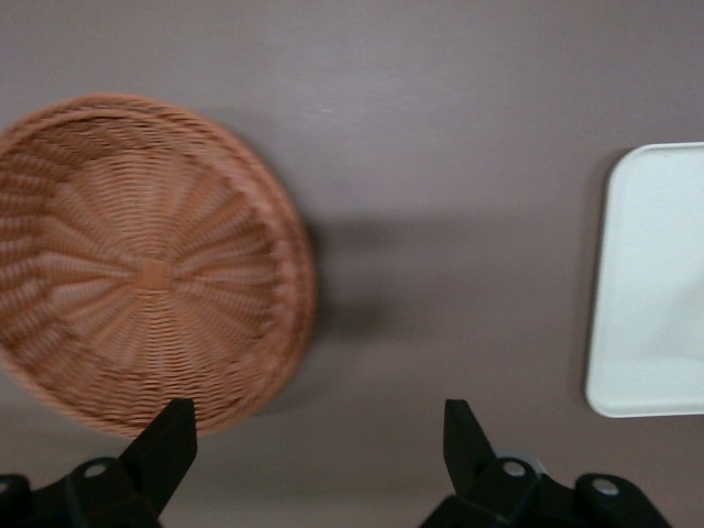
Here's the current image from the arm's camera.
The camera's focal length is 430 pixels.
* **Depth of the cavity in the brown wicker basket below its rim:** 4.3 centimetres
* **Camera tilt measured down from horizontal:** 75°
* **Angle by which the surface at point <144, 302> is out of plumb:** 88°
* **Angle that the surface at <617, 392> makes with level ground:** 1°
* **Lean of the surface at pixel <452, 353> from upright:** 90°
